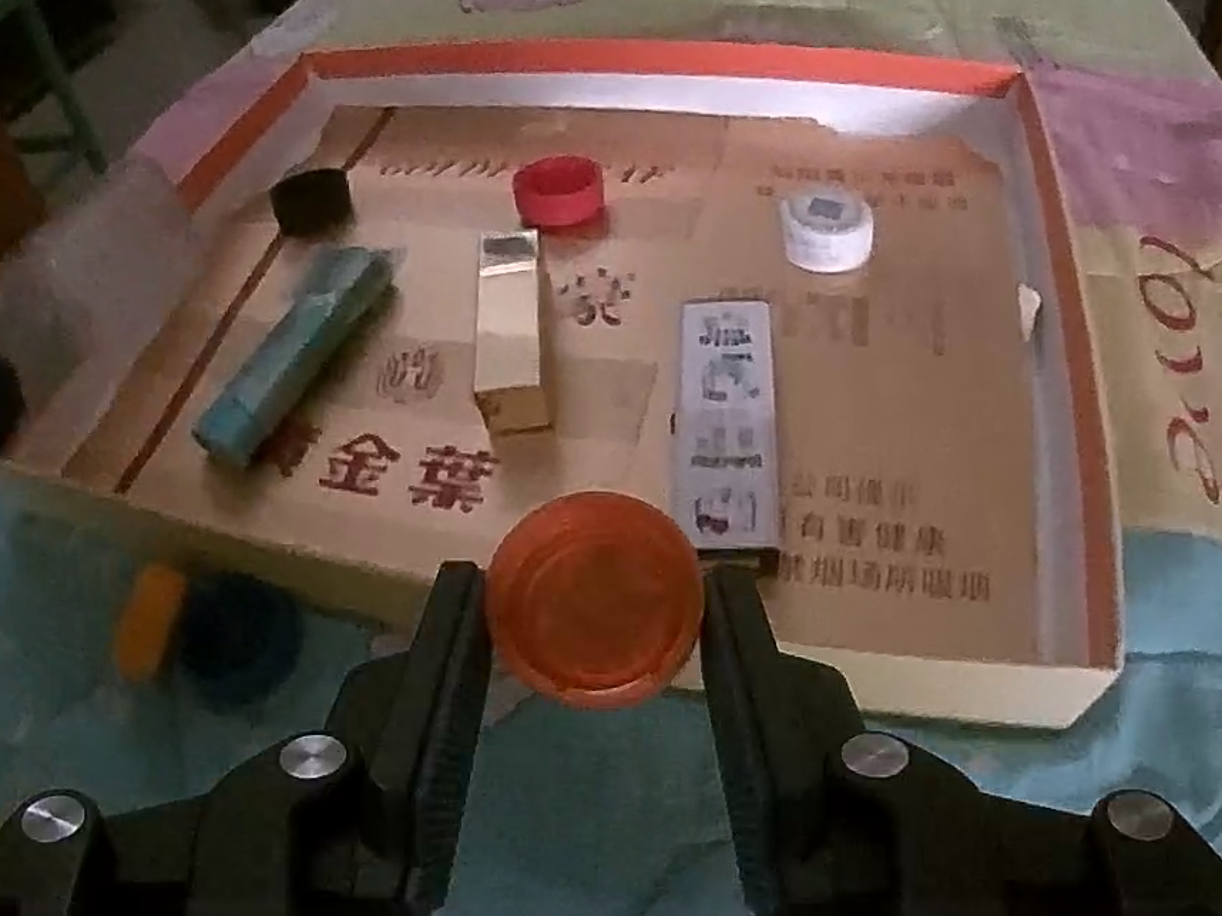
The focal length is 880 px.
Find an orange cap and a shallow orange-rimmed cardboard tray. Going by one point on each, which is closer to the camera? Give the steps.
Orange cap: pixel (590, 590), depth ≈ 11.7 cm
Shallow orange-rimmed cardboard tray: pixel (946, 564), depth ≈ 18.9 cm
Comparison: 11.7 < 18.9
Closer: orange cap
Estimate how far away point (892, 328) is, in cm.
23.9
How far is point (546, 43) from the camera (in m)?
0.325
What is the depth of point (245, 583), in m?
0.196
